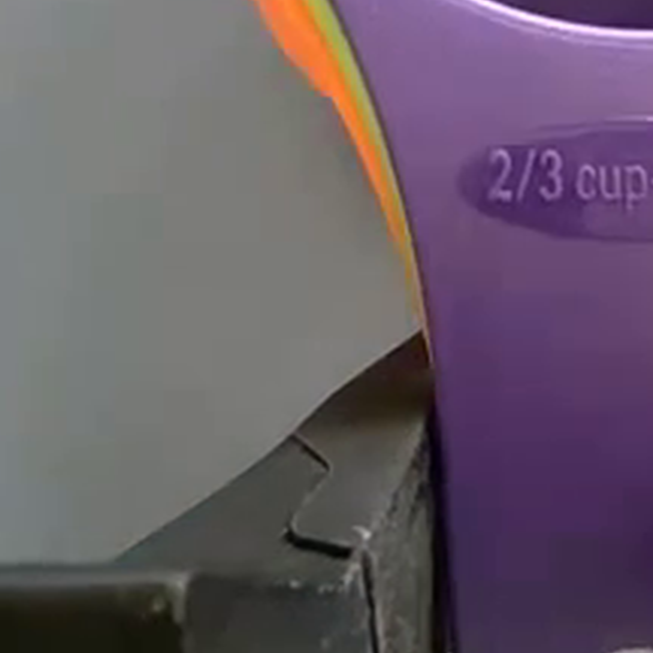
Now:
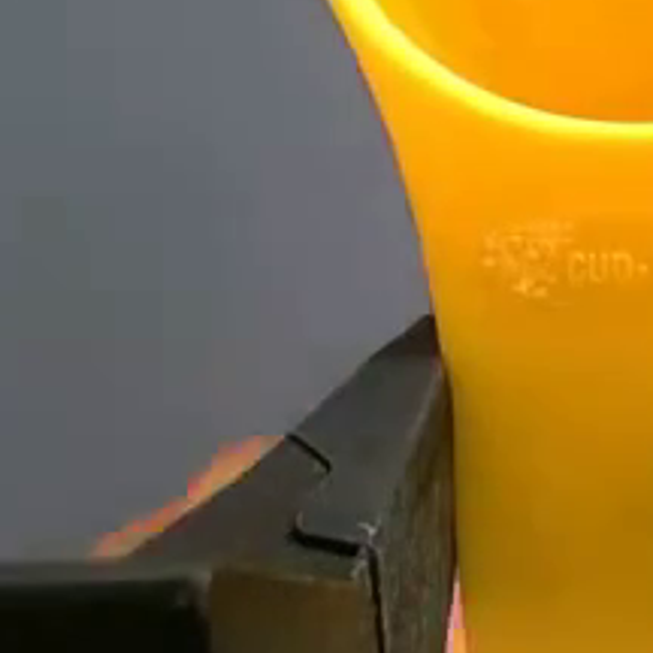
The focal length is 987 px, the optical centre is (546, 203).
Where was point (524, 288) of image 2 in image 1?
moved
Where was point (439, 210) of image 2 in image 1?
moved
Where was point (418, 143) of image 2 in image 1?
moved
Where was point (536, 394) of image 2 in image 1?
moved
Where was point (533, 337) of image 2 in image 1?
moved
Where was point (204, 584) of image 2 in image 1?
on the gripper
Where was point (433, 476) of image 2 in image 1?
on the gripper
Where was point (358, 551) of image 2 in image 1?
on the gripper
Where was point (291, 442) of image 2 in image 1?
on the gripper
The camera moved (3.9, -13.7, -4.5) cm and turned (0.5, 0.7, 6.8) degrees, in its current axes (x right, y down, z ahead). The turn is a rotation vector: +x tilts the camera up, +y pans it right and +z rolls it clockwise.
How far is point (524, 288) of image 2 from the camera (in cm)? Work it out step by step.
In image 1: it moved, so can't triangulate
Depth by eye ≈ 8.3 cm
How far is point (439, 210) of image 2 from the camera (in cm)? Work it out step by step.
In image 1: it moved, so can't triangulate
Depth by eye ≈ 8.3 cm
